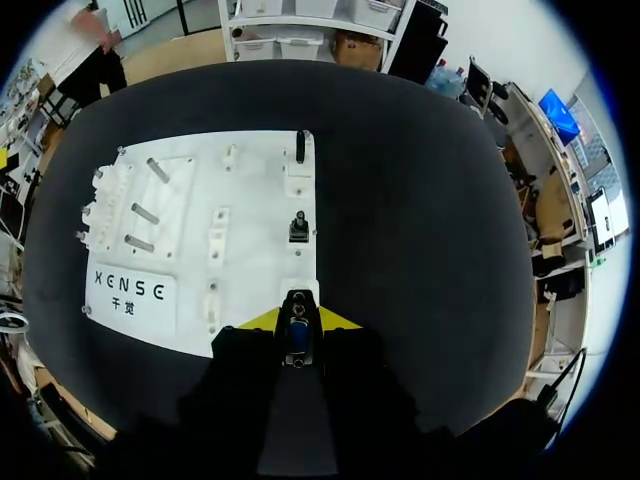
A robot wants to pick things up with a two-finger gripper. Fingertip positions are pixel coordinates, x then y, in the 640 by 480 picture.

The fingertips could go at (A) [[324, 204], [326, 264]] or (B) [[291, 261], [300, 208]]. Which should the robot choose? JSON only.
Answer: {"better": "B", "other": "misses"}

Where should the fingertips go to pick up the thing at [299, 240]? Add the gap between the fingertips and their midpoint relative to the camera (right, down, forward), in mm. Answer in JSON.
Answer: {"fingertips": [[276, 234], [319, 234]], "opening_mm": 40, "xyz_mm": [-10, 0, 196]}

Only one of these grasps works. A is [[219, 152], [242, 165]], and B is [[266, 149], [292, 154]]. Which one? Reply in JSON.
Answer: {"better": "A", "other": "misses"}

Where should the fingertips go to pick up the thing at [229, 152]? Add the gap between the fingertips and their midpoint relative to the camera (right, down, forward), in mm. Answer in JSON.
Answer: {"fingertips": [[219, 154], [245, 160]], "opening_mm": 34, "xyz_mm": [-86, -86, 216]}

